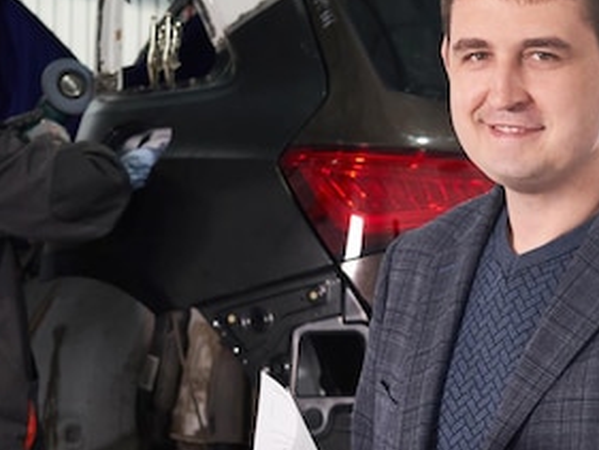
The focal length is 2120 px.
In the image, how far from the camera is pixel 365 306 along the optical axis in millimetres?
4169

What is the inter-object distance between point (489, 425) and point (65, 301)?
3002 mm

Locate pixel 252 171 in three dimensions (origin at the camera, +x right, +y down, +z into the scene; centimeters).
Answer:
(-10, -11, 434)

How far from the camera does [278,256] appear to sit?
14.0ft

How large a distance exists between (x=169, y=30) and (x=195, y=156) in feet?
1.42

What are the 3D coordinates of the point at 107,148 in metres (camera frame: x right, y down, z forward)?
(-0.42, -0.17, 4.63)

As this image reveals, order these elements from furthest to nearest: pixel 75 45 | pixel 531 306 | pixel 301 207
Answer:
1. pixel 75 45
2. pixel 301 207
3. pixel 531 306

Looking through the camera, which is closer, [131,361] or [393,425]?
[393,425]

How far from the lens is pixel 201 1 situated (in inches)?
180

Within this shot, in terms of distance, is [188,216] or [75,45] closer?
[188,216]

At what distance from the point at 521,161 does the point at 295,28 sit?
242cm

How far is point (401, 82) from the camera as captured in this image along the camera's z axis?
425 cm

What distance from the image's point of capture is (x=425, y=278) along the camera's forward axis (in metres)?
2.23

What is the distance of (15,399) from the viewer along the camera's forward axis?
15.4ft

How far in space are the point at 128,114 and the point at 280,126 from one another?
1.77 ft

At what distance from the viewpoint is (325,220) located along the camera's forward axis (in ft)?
13.7

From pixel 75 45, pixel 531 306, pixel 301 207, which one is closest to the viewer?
pixel 531 306

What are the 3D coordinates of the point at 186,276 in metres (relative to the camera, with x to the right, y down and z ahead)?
(-0.24, 0.11, 4.51)

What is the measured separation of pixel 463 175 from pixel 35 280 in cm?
136

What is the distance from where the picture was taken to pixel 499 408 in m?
2.01

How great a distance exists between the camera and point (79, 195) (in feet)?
14.7

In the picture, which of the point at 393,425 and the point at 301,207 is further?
the point at 301,207

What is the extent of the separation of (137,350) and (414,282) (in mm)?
2538
